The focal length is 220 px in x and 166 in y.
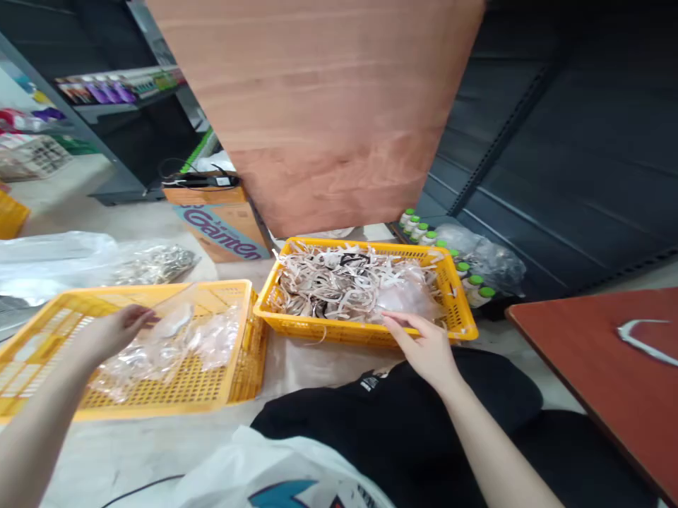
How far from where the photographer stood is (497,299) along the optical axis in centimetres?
89.4

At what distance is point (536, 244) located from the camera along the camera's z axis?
879mm

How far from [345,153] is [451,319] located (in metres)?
0.836

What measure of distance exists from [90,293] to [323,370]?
0.867 metres

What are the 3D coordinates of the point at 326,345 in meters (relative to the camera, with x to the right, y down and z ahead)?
(-0.052, 0.457, 0.834)

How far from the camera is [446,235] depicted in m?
1.030

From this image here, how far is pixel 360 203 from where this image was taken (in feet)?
3.500

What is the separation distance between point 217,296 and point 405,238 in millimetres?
915

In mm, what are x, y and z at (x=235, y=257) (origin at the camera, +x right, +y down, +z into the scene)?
(-529, 24, 1099)

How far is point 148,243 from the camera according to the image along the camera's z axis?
1.052m

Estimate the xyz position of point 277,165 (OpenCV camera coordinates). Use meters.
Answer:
(-0.227, -0.433, 0.804)

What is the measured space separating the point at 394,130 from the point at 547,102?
1.495 feet

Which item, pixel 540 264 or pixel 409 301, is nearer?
pixel 409 301

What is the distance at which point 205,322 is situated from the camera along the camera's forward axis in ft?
2.650

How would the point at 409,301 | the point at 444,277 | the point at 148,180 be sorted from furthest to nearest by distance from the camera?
the point at 148,180
the point at 444,277
the point at 409,301

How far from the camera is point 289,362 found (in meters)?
0.798

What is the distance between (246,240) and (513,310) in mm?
954

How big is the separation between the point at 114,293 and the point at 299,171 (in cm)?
87.8

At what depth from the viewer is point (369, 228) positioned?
1.385 metres

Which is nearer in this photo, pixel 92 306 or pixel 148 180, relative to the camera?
pixel 92 306

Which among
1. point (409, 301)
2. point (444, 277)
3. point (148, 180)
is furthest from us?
point (148, 180)

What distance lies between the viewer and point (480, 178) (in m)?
1.039
